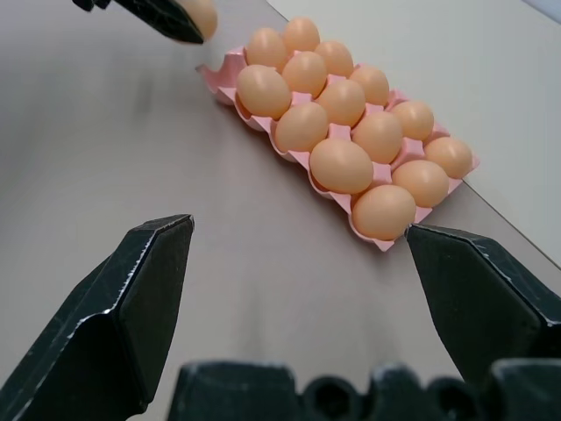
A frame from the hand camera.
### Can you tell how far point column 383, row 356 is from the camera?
I'd estimate 22.5 centimeters.

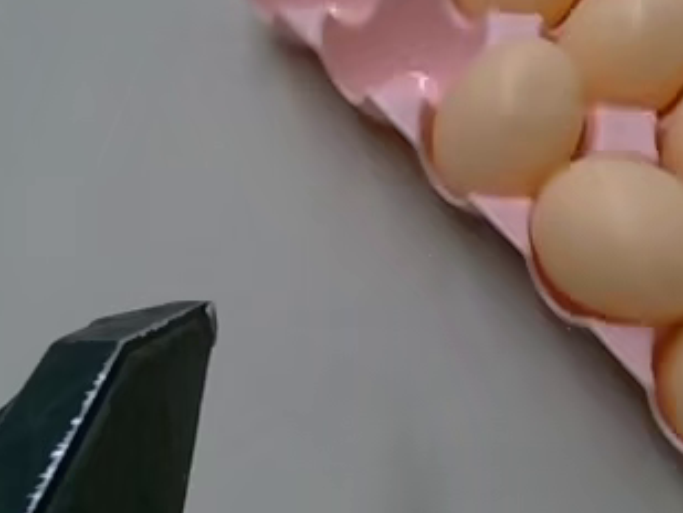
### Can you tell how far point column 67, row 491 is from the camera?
I'd estimate 6.3 centimeters.

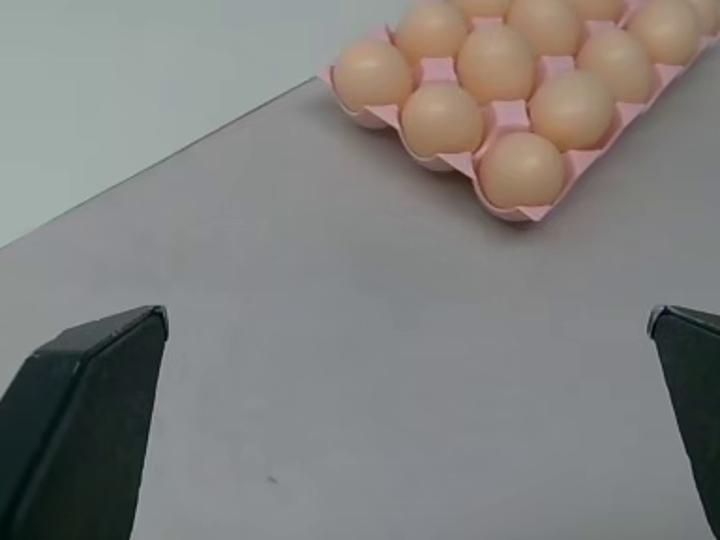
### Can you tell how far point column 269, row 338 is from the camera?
I'd estimate 31.3 centimeters.

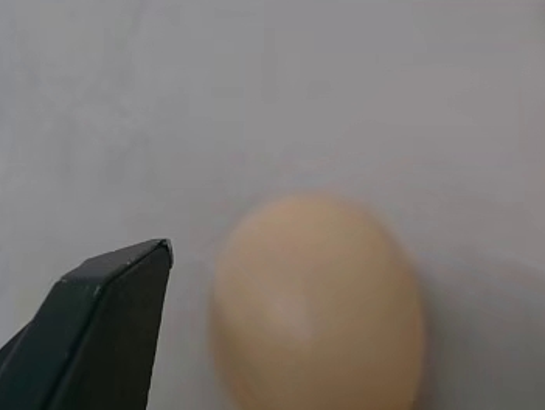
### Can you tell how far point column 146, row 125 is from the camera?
I'd estimate 16.1 centimeters.

